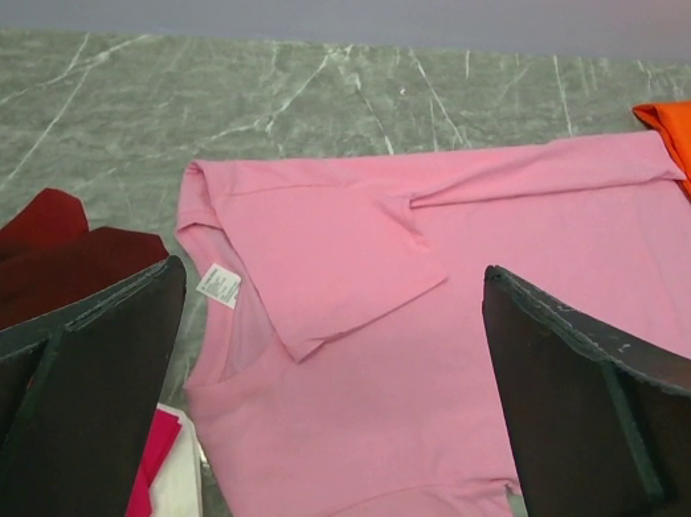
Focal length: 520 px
Which half of the picture (right or left) would you mask so that the small white tag @ (x=220, y=283) stays visible?
A. left B. right
-> B
Splitting the image down the middle, would the right piece hold less or more of the small white tag @ (x=220, y=283) than the left piece?
A. more B. less
-> B
